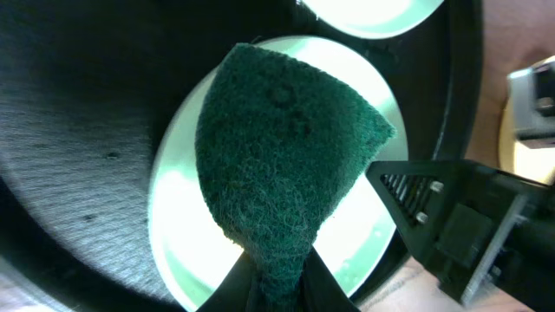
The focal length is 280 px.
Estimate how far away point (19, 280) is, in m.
0.124
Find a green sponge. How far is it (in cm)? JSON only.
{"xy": [293, 133], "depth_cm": 7.7}
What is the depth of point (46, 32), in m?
0.115
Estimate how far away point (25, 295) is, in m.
0.127
